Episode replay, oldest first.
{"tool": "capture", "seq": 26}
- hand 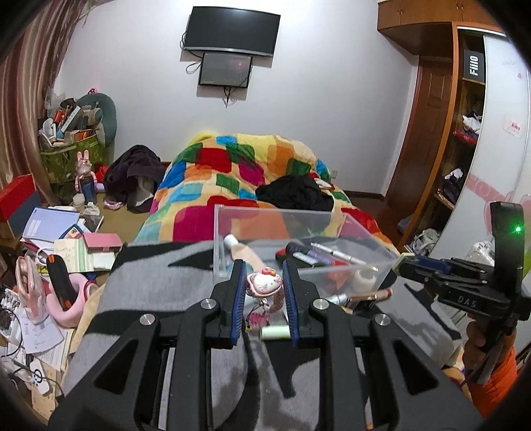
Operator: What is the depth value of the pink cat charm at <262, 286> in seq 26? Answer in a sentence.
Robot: The pink cat charm at <262, 286> in seq 26 lies at roughly 10.8 cm from the camera.
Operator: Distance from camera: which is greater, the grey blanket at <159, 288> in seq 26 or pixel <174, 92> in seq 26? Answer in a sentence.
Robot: Ranking the grey blanket at <159, 288> in seq 26 and pixel <174, 92> in seq 26 by depth, the farther comes out as pixel <174, 92> in seq 26.
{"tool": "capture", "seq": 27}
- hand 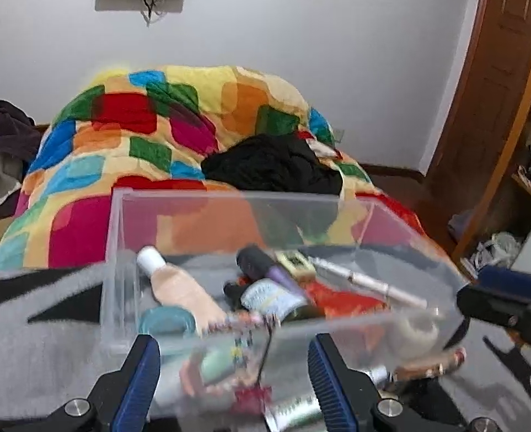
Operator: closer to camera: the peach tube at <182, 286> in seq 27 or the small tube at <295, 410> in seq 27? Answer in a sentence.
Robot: Of the peach tube at <182, 286> in seq 27 and the small tube at <295, 410> in seq 27, the camera is closer to the small tube.
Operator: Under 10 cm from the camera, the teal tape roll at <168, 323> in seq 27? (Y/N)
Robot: N
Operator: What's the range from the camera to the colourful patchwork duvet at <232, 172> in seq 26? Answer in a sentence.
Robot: The image puts the colourful patchwork duvet at <232, 172> in seq 26 at a depth of 83.4 cm.
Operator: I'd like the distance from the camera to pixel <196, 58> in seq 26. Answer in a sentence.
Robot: In camera coordinates, pixel <196, 58> in seq 26 has a depth of 122.4 cm.
